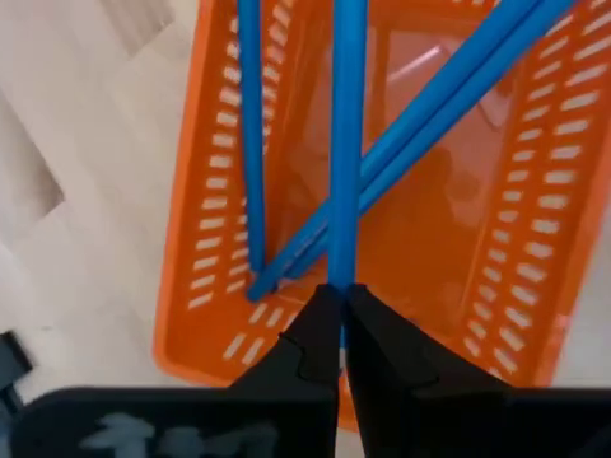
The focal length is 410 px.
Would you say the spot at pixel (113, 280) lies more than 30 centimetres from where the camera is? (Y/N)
N
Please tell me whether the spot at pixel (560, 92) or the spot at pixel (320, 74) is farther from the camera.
the spot at pixel (320, 74)
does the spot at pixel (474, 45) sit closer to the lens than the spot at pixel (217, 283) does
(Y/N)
Y
